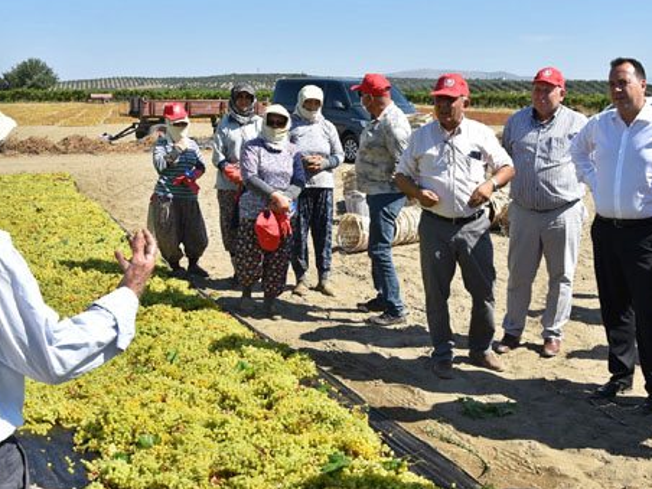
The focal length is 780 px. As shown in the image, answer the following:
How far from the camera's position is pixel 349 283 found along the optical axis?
28.0 feet

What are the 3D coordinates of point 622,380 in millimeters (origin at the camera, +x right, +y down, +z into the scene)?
(2077, 950, 5380)

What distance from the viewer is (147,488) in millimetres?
3790

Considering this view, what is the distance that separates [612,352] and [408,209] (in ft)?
17.3

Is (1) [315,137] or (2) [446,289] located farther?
(1) [315,137]

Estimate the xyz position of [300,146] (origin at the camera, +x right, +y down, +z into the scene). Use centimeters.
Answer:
(-24, -94, 749)

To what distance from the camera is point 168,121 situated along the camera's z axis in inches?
310

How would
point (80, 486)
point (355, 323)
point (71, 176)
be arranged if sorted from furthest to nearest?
point (71, 176), point (355, 323), point (80, 486)

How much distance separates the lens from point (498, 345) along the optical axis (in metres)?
6.39

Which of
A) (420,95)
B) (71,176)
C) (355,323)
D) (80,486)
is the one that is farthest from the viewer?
(420,95)

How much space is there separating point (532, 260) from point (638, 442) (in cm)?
177

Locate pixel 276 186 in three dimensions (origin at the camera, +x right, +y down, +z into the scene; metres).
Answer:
(-0.45, -0.52, 7.04)

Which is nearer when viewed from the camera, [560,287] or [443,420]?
[443,420]

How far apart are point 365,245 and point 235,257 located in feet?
8.90

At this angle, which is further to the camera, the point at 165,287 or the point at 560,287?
the point at 165,287

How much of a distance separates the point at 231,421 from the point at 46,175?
1269cm

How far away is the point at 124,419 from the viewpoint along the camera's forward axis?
14.4 ft

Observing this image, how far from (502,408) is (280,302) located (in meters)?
3.10

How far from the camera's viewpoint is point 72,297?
6945 millimetres

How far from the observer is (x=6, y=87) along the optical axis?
77790 millimetres

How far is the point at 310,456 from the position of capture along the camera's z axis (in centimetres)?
400

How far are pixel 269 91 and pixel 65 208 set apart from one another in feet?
132

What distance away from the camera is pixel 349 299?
7931 millimetres
